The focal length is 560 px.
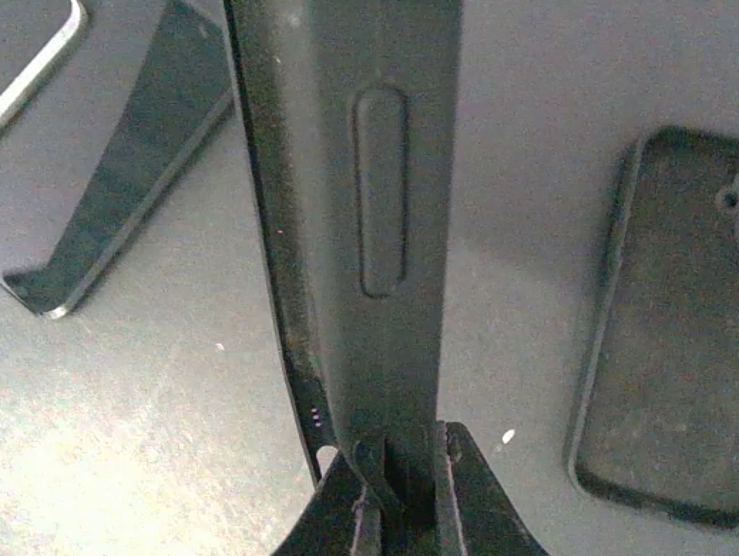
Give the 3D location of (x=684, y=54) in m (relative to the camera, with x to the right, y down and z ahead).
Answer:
(0.131, -0.093, 0.223)

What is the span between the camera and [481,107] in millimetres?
230

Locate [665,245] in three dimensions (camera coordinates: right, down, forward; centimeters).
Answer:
(11.8, -1.3, 21.7)

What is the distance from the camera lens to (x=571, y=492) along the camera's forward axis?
0.218 m

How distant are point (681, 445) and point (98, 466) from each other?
23.6cm

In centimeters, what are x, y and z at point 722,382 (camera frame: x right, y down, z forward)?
(13.8, 4.1, 21.2)

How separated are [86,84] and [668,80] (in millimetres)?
249

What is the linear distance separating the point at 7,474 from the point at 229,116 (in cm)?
17.9

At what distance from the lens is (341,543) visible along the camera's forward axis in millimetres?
62

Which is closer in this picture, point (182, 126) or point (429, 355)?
point (429, 355)

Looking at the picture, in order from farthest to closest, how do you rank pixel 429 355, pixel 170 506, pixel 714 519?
pixel 170 506
pixel 714 519
pixel 429 355

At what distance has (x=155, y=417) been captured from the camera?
0.237 meters

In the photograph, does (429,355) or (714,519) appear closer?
(429,355)

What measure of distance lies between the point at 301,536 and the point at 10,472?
234mm

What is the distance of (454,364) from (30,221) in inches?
7.46

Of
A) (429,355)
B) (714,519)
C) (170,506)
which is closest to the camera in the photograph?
(429,355)

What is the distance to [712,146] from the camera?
0.708 ft

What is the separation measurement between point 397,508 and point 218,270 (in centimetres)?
18.2

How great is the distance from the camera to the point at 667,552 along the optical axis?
21.3 centimetres

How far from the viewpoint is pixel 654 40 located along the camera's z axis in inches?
8.83

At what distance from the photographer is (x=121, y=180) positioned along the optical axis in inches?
9.38

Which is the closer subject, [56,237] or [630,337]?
[630,337]

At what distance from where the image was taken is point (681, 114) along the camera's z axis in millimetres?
222
